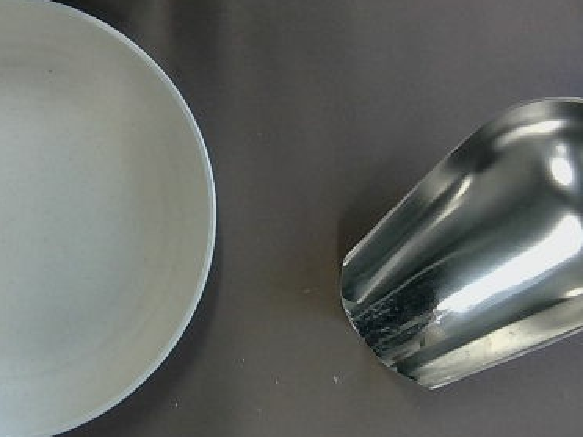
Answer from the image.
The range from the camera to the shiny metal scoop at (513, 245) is 32.2 cm.
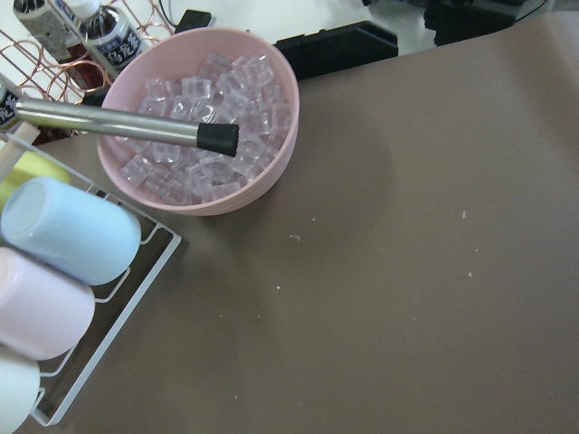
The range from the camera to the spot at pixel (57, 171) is 40.4 cm.
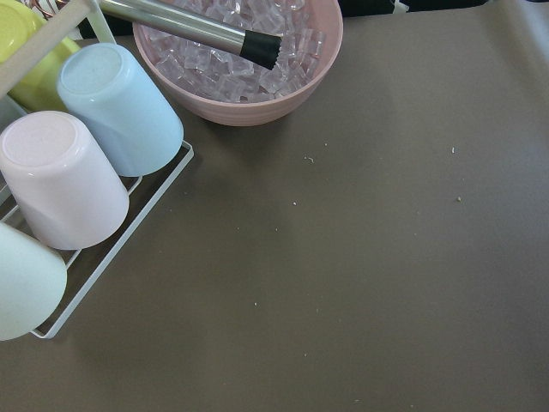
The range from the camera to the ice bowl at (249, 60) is 38.7 cm.
